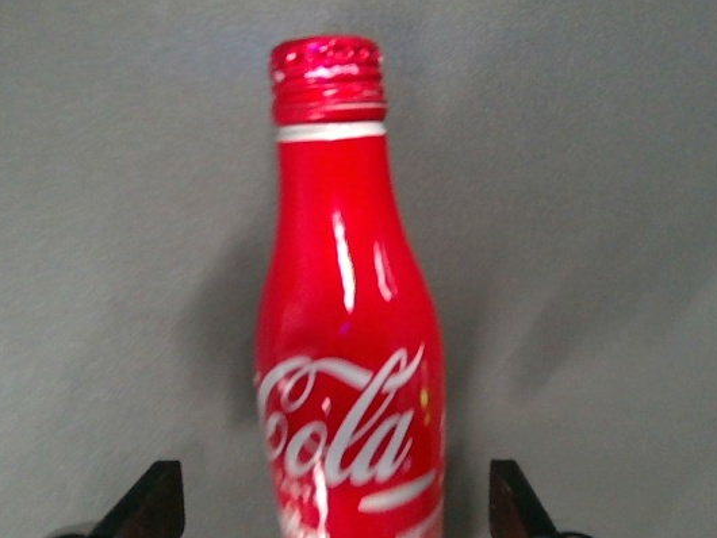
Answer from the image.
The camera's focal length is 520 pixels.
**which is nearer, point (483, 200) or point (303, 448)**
point (303, 448)

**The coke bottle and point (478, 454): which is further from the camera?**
Farther: point (478, 454)

